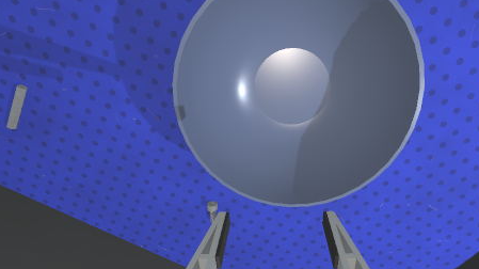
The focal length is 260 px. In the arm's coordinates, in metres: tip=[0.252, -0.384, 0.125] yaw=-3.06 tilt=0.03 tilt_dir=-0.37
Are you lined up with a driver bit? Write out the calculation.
Driver bit: pixel (16, 107)
Going straight down, the gripper lands at: (279, 120)
Error right in the image ≈ -0.269 m
Error up in the image ≈ 0.017 m
Image right, in the arm's axes = (cos(yaw), sin(yaw)) = (cos(-3.06), sin(-3.06)) = (-0.997, -0.082)
Image up, in the arm's axes = (-sin(yaw), cos(yaw)) = (0.082, -0.997)
Move = error right * image right + error up * image up = -0.269 * (-0.997, -0.082) + 0.017 * (0.082, -0.997) = (0.270, 0.005) m
Target = tip + move = (0.252, -0.384) + (0.270, 0.005) = (0.522, -0.379) m
Length of the move = sqrt(0.270^2 + 0.005^2) = 0.270 m
Lined up (within 0.02 m)? 0.270 >= 0.02, so no
